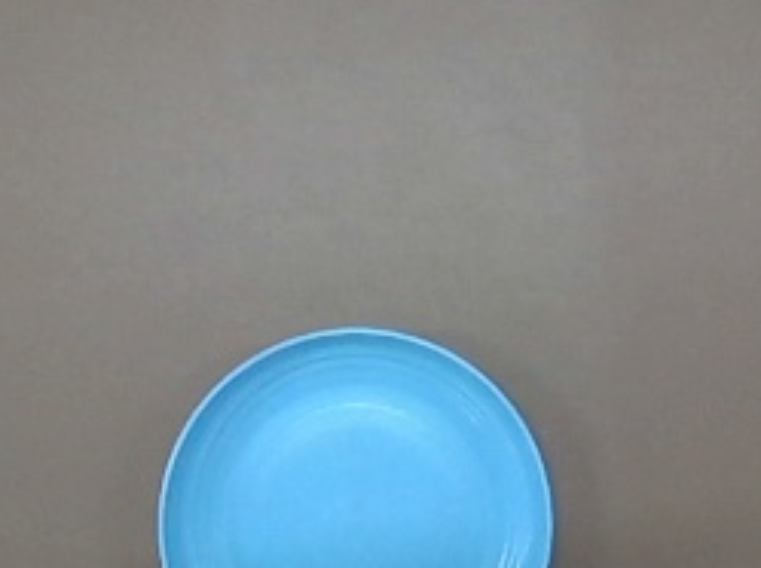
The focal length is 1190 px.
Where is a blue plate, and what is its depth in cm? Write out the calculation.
Pixel: (356, 487)
Opposite edges: (160, 526), (551, 526)
Span in pixels = 551 − 160 = 391 px
Real span ≈ 19.7 cm
Depth = focal length × real span / span in pixels = 1190 × 19.7 / 391 = 60.0 cm
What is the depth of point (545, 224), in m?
0.62
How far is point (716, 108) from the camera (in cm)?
62.6
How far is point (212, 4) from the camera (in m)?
0.63
